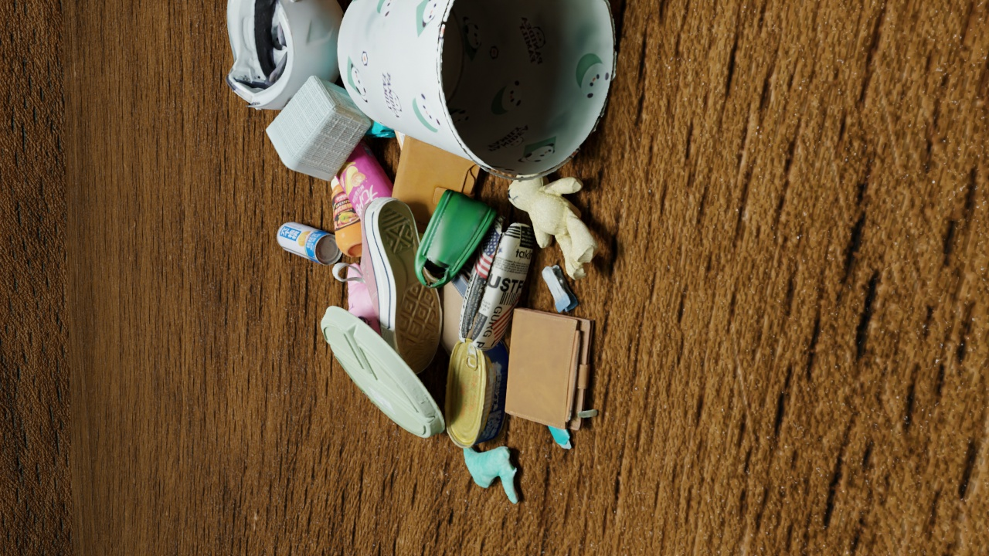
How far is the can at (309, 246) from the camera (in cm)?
120.7
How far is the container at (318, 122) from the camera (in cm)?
100.6
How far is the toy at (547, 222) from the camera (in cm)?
79.8
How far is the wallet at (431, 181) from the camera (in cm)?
93.3
